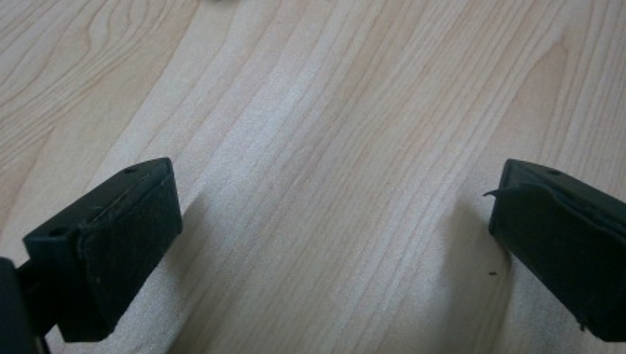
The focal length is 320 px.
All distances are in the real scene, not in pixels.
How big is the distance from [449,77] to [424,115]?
0.020 metres

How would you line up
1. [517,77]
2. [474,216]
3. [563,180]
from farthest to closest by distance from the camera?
[517,77], [474,216], [563,180]

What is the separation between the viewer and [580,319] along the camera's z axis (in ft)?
0.208

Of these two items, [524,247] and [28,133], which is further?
[28,133]

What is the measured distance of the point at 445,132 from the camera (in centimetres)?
10.8

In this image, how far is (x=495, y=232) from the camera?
0.094 meters

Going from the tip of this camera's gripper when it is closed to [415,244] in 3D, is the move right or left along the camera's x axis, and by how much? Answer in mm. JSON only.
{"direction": "right", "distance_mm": 20}

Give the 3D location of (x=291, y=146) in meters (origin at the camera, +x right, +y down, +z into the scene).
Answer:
(-0.007, -0.010, 0.106)

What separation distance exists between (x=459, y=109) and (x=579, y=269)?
0.064 meters

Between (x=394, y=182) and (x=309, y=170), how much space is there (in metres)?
0.027

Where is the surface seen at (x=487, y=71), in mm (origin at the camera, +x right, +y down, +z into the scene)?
(65, -39, 118)

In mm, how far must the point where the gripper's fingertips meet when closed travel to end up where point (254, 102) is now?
41

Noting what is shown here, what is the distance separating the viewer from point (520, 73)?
11.8cm

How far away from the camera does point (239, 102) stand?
0.368 ft

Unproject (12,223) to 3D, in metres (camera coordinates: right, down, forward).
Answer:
(-0.090, 0.014, 0.095)

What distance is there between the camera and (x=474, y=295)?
0.089m

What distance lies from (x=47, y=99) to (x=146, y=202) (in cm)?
7.8

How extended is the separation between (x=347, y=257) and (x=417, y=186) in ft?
0.103

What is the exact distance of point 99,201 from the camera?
6.2 cm

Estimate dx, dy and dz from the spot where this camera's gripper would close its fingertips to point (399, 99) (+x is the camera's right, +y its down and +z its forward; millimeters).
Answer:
(21, -29, 2)

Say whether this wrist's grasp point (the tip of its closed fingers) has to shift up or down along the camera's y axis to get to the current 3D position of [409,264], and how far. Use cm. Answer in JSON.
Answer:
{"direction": "down", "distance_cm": 2.3}

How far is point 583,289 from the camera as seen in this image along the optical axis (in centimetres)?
6.3

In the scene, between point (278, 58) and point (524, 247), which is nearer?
point (524, 247)

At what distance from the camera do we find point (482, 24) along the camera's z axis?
12.8 cm

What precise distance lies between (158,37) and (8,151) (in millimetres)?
64

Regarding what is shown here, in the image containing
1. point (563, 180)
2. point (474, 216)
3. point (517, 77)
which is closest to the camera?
point (563, 180)

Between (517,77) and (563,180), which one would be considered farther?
(517,77)
